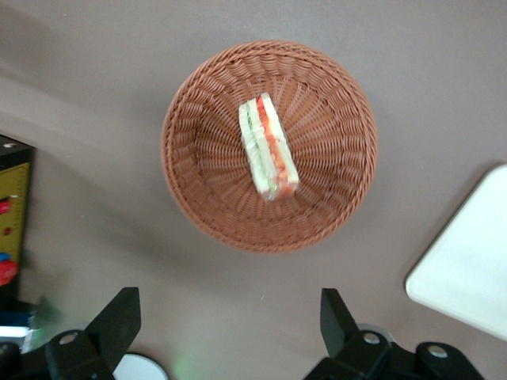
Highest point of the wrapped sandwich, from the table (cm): 13
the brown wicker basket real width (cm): 29
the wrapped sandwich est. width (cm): 5
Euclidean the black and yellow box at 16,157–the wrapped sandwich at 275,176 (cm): 40
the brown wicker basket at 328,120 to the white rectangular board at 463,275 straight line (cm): 36
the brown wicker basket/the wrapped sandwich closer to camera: wrapped sandwich
